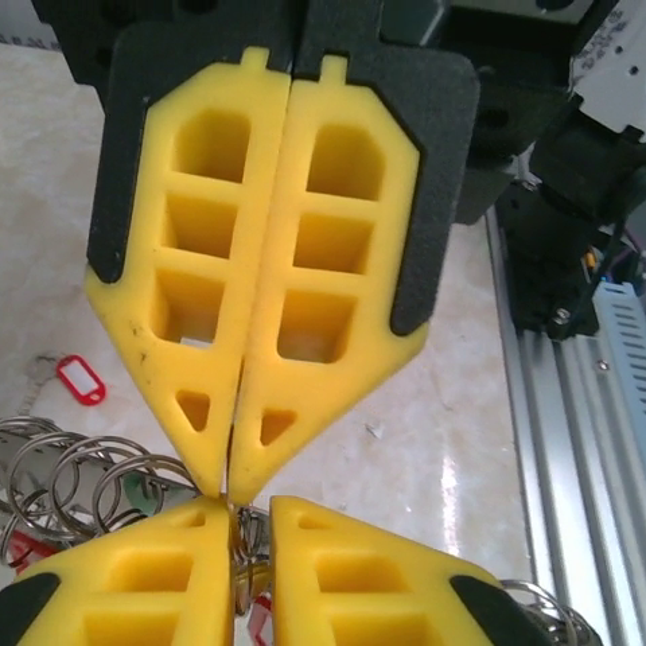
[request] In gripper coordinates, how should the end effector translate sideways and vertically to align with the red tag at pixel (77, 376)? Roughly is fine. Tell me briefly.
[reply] You'd move 5 inches to the left and 5 inches down.
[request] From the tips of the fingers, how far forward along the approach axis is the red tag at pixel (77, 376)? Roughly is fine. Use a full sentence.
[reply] Ignoring sideways offset, the red tag at pixel (77, 376) is ahead of the fingertips along the approach axis by 11 inches.
